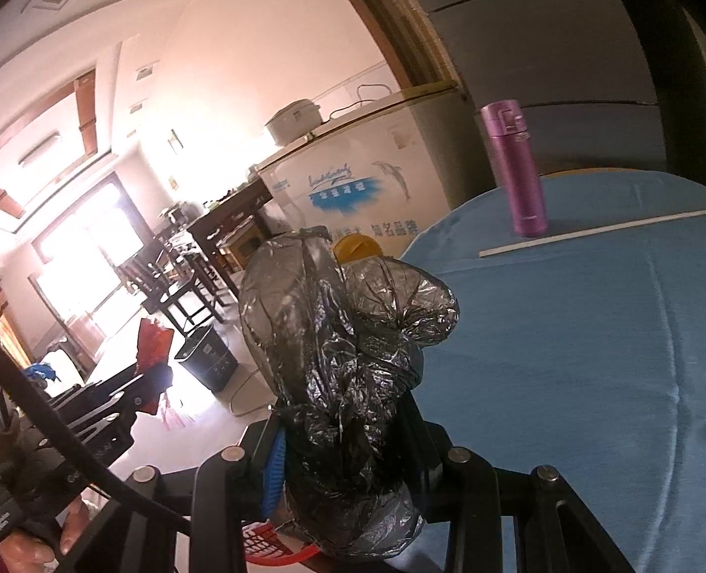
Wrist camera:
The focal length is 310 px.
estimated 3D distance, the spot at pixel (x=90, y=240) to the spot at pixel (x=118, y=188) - 3.2 ft.
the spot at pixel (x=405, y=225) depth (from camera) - 4.2 ft.
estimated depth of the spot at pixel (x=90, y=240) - 11.4 ft.
